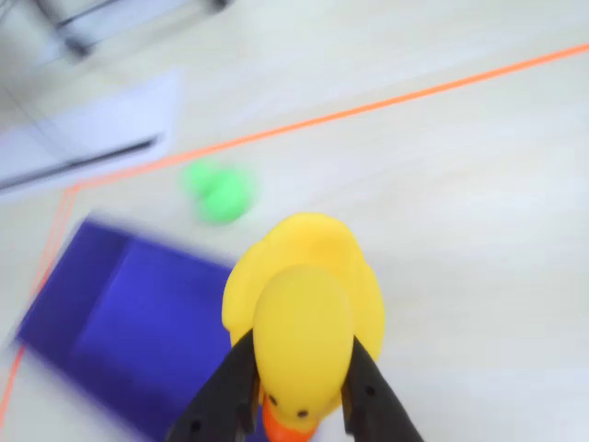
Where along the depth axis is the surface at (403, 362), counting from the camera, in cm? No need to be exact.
Close to 20 cm.

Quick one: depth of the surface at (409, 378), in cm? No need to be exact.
Approximately 19 cm.

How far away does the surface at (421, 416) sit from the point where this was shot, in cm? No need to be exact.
Roughly 18 cm.

